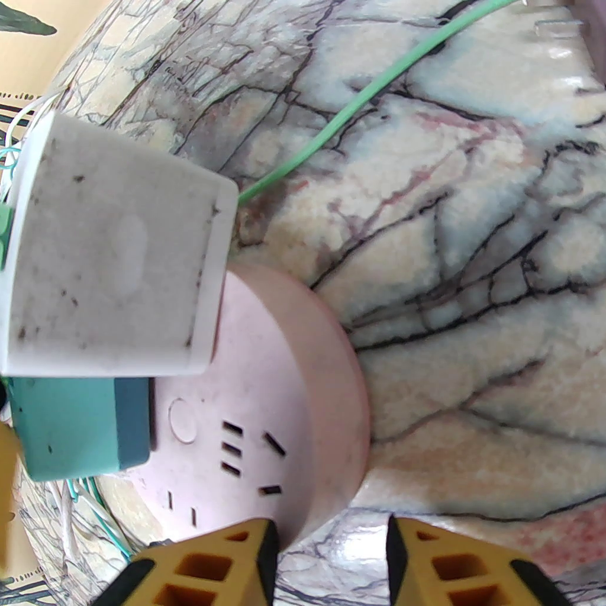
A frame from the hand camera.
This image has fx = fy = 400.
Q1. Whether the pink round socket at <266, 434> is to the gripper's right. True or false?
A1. False.

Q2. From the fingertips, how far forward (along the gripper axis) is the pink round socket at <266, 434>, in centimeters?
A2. Around 1.1 cm.

